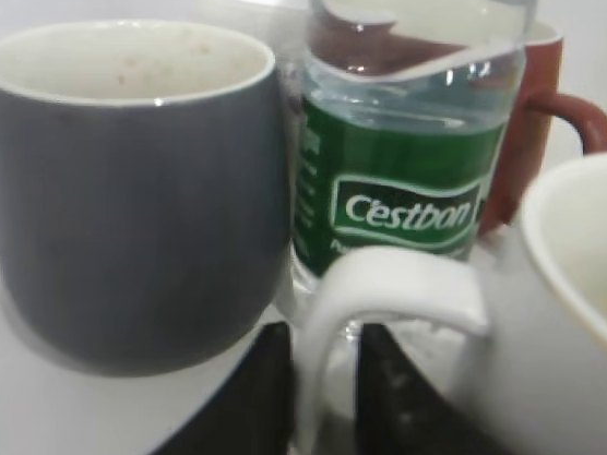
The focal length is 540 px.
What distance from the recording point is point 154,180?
12.7 cm

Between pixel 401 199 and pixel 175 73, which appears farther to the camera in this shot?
pixel 175 73

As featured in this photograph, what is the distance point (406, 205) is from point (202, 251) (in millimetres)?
55

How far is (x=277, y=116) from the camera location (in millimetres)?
150

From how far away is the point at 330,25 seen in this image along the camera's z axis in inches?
5.04

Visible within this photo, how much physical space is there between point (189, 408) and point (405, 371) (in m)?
0.080

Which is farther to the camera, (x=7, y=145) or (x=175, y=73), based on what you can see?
(x=175, y=73)

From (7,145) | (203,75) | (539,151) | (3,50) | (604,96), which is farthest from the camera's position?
(604,96)

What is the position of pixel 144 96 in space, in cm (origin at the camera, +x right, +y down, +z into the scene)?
(-5.5, -4.5, 18.6)

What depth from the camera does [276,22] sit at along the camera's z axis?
0.178 meters

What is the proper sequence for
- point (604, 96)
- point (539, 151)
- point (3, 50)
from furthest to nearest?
1. point (604, 96)
2. point (539, 151)
3. point (3, 50)

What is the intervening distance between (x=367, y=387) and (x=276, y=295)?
0.091 metres

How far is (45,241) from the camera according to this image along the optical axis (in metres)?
0.134

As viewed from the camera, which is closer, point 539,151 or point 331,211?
point 331,211

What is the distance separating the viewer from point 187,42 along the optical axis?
0.180 m

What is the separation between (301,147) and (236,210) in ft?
0.086

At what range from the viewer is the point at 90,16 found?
281 millimetres

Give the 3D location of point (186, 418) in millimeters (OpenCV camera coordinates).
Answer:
(-32, 52, 150)

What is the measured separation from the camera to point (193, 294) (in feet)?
0.481

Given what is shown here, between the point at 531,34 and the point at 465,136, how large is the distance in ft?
0.398

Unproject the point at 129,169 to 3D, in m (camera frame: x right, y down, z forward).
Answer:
(-0.040, -0.013, 0.124)

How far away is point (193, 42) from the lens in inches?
7.08

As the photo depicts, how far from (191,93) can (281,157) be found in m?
0.049
